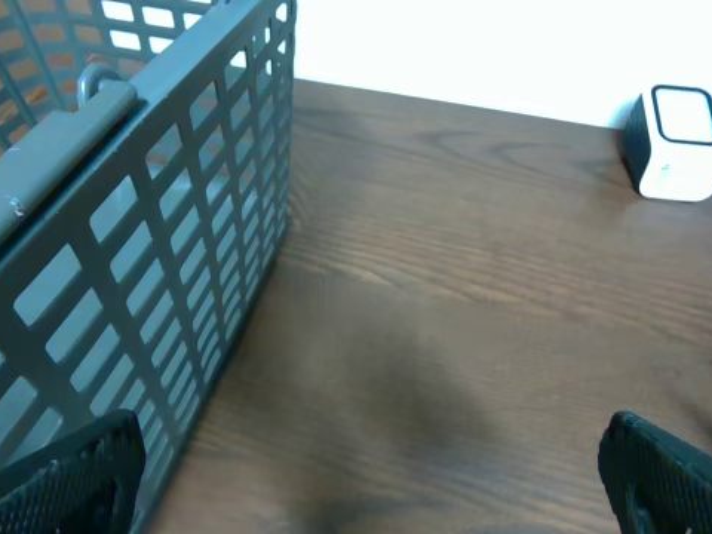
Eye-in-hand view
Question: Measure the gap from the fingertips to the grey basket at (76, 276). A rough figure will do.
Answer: About 11 centimeters.

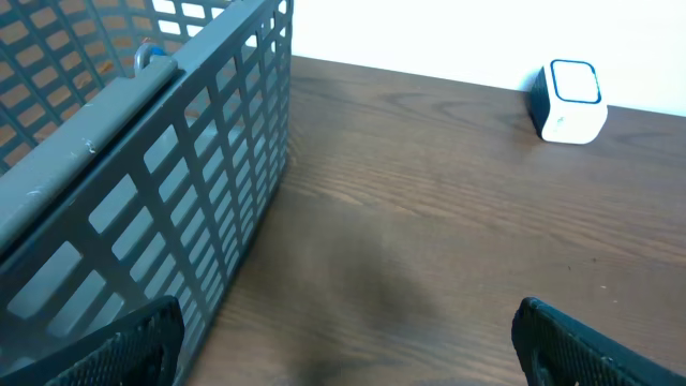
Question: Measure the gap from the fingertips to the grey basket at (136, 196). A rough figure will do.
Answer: About 12 centimeters.

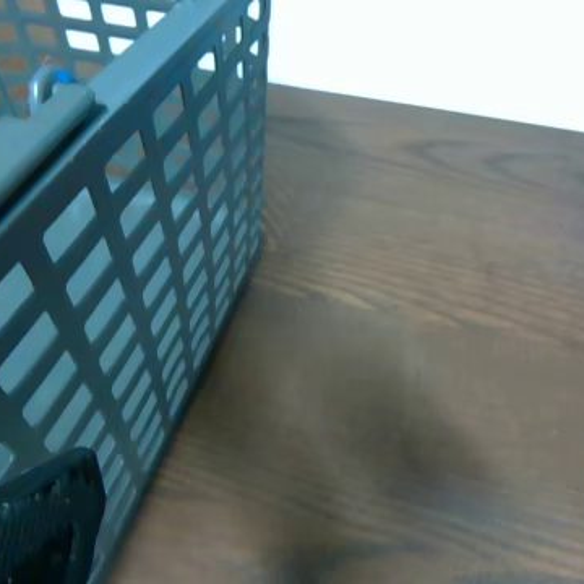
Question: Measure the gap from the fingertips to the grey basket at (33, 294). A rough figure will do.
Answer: About 12 centimeters.

